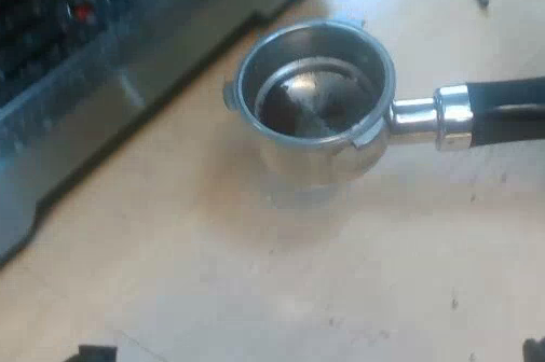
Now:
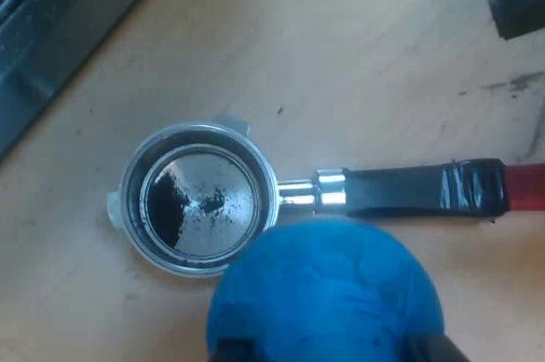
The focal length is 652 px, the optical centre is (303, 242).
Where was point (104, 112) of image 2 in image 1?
[188, 132]
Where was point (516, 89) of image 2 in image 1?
out of view
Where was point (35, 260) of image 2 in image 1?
[122, 243]
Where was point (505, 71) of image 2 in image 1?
hidden
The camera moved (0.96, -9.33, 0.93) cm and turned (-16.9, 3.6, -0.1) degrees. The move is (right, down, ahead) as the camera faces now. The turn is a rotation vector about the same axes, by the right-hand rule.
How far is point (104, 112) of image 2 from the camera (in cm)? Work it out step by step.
Same point in image 1: (188, 132)
Lens distortion: small
With the camera's turn undone = (188, 132) rotated by (16.9, -3.6, 0.1) degrees = (131, -86)
Parallax in y = -86 - 112 = -198 px
Pixels from centre = -86 - 242 = -328 px
Depth = (focal length · move down - pixels from centre · move ahead) / parallax = (652 · (-9.33) - (-328) · 0.93) / (-198) = (-6083.16 - (-305.04)) / (-198) = -5778.12 / (-198) = 29.2 cm
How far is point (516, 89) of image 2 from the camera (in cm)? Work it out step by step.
Same point in image 1: out of view, so can't triangulate
Depth by eye ≈ 33.0 cm
